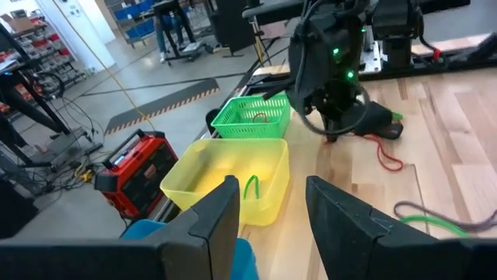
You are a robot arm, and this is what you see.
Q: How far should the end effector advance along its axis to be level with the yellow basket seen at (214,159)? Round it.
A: ~0.35 m.
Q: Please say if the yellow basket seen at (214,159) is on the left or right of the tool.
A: Left.
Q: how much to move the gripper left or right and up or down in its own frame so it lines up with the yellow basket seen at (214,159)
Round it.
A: 0.08 m to the left and 0.14 m down.
